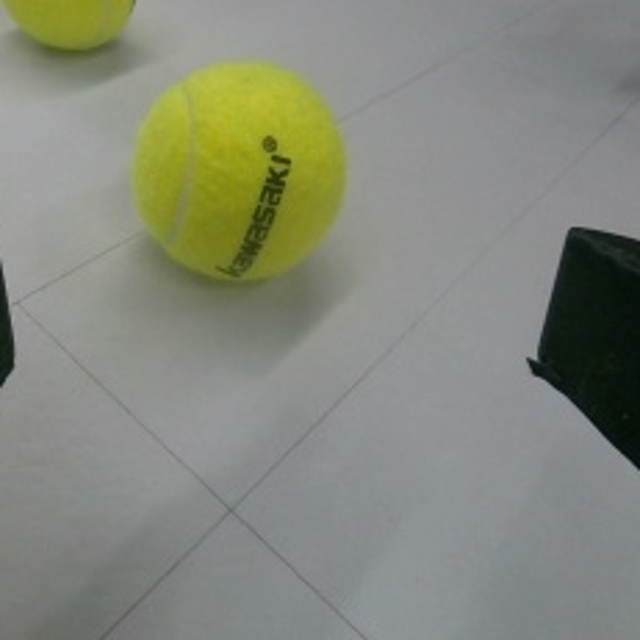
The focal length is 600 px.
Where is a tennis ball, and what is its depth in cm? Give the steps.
Pixel: (239, 145)
Edge pixels: (239, 65), (239, 278)
Span in pixels = 278 - 65 = 213 px
Physical span: about 6.0 cm
Depth = focal length * physical span / span in pixels = 600 * 6.0 / 213 = 16.9 cm
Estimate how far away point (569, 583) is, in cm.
13.9
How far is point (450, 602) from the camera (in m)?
0.132
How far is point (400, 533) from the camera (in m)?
0.140
